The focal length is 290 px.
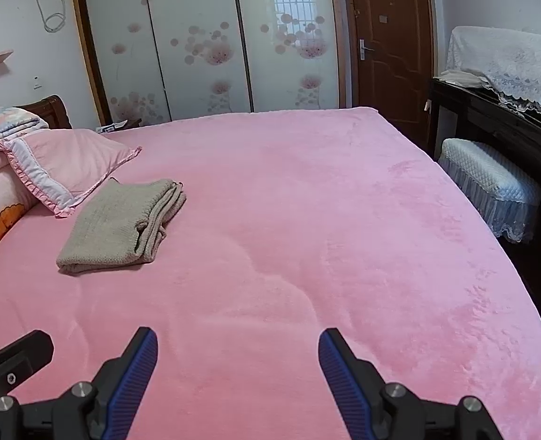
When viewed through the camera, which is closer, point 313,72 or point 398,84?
point 313,72

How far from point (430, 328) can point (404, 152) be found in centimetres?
71.2

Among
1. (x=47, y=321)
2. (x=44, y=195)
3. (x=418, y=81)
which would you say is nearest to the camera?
(x=47, y=321)

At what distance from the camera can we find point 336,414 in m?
0.27

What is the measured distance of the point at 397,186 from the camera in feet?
2.34

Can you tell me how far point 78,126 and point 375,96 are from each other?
2.64 meters

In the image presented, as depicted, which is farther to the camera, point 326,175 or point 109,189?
point 326,175

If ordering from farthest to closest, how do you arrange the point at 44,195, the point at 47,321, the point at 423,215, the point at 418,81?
the point at 418,81 → the point at 44,195 → the point at 423,215 → the point at 47,321

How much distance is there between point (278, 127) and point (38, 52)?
182.2 centimetres

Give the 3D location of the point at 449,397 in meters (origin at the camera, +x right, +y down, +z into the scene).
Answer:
(0.239, 0.212, 0.262)

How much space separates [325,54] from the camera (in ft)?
6.23

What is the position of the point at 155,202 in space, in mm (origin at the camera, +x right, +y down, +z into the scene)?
(-258, -44, 617)

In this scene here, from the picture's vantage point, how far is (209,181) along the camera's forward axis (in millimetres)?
798

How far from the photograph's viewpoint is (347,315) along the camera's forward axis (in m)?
0.39

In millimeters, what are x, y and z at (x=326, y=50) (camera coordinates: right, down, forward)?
(451, -1289, 1884)

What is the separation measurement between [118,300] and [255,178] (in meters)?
0.49

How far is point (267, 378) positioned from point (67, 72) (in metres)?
2.47

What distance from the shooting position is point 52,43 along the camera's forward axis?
1.38 metres

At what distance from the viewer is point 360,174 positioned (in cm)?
77.9

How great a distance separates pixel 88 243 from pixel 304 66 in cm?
198.8

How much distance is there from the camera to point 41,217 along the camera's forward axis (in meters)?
0.74

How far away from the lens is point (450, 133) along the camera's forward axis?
64.13 inches

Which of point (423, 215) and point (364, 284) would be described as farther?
point (423, 215)
